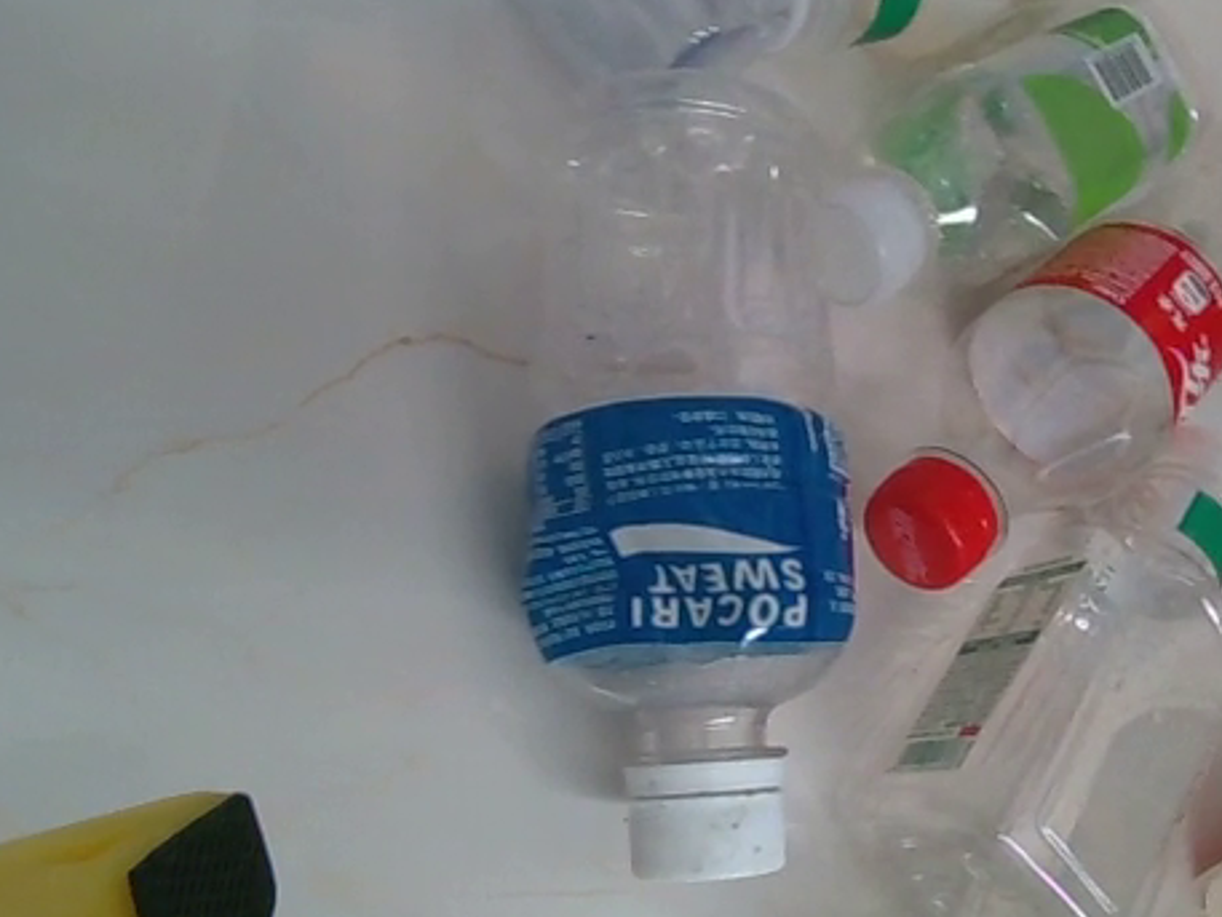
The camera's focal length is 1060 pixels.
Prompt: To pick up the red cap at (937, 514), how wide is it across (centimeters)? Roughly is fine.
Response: It's about 3 cm across.

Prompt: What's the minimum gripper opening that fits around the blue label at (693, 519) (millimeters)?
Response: Roughly 61 mm.

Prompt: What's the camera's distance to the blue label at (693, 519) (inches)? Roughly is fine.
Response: Looks like 7 in.

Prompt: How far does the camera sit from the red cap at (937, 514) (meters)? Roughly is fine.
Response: I'd estimate 0.24 m.

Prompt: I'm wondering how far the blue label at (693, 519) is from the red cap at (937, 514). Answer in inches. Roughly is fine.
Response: Roughly 3 in in a straight line.

